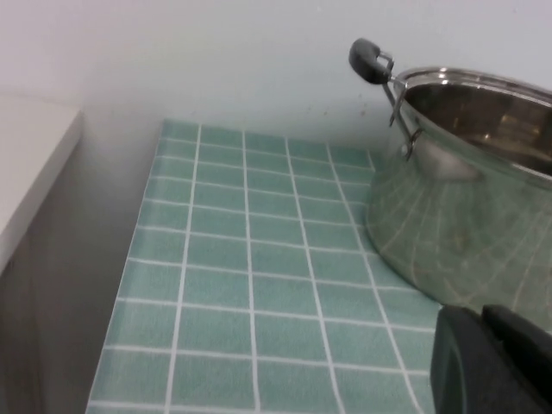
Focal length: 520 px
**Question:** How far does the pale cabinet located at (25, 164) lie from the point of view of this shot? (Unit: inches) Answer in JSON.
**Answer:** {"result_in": 18.1}

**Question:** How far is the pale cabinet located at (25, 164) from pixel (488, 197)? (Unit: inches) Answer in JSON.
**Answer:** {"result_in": 14.9}

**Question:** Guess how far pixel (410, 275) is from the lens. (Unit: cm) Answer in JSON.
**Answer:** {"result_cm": 41.2}

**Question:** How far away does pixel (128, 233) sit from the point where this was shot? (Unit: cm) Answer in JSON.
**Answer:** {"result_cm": 64.7}

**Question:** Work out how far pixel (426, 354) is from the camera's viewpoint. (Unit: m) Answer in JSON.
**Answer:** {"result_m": 0.355}

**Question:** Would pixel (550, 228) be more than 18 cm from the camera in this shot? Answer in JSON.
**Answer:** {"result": true}

